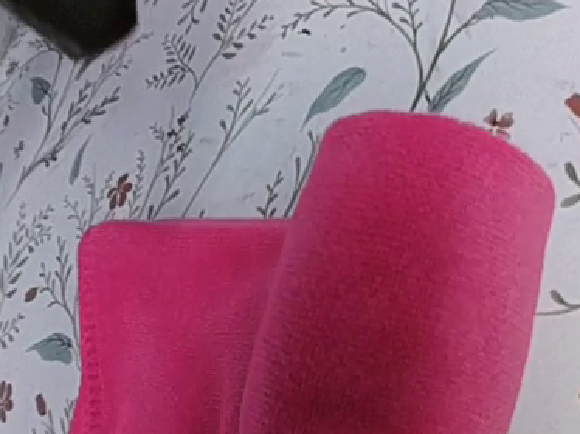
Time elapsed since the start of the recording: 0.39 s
- Roughly how far is the hot pink towel near (374, 355) from the spot at pixel (408, 419) in the actual scene?
- 1.1 centimetres
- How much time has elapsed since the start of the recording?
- 0.39 s
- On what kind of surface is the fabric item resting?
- It rests on a white surface printed with leaves, stems and small flowers.
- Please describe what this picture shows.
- A bright pink cloth, partly folded or rolled over itself, lies on a white surface with a botanical print, and a dark object is partly visible at the upper left corner.
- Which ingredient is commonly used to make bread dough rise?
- Yeast
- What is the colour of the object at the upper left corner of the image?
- Black or very dark
- Say which is nearer to the lens: the spot at pixel (416, 313) or the spot at pixel (101, 138).
- the spot at pixel (416, 313)
